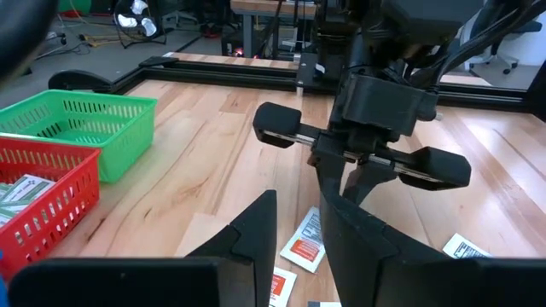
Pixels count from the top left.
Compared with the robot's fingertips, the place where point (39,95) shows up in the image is higher.
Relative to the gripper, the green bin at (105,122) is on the left.
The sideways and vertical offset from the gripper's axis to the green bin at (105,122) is 0.235 m to the left and 0.026 m down.
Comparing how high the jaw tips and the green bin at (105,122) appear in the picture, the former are lower.
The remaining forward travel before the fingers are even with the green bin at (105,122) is 0.259 m.
